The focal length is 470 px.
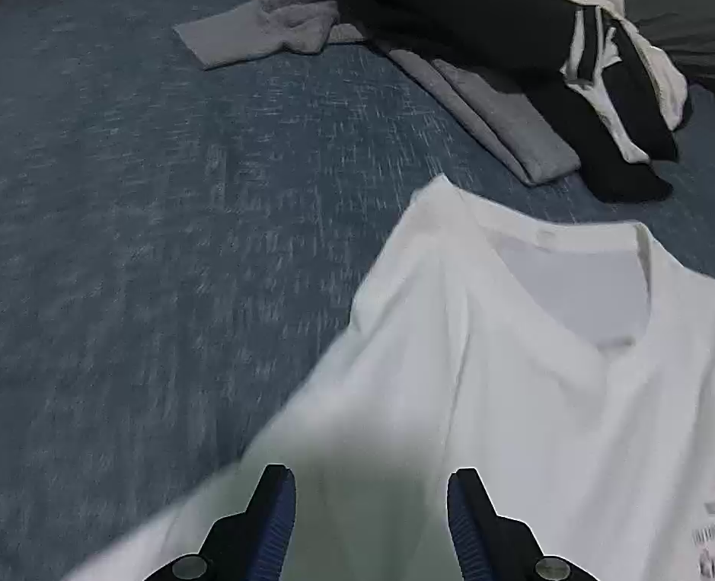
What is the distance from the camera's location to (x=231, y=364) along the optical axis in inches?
7.91

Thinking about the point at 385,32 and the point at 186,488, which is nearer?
the point at 186,488

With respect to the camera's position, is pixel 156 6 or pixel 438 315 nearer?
pixel 438 315

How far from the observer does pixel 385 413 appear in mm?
186

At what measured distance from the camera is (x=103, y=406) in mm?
177

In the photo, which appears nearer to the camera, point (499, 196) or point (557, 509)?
point (557, 509)

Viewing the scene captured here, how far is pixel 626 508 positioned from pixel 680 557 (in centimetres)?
5.8

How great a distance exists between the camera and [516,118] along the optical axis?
349 millimetres

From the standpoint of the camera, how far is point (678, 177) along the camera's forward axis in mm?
414

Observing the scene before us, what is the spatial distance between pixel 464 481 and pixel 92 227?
0.223m

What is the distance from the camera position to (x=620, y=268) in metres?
0.287

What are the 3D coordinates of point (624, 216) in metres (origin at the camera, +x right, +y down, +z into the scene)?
(0.217, -0.067, 0.337)

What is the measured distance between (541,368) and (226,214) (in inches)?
7.26

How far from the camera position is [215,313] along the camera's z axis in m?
0.213

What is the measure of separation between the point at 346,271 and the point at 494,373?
0.295 ft

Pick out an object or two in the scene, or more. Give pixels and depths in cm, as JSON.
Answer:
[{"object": "white T-shirt", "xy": [556, 384], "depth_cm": 22.0}, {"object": "blue bed", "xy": [26, 215], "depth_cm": 21.8}]

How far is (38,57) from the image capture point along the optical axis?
299 millimetres

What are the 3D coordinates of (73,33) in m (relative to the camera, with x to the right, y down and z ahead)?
(-0.257, -0.246, 0.325)
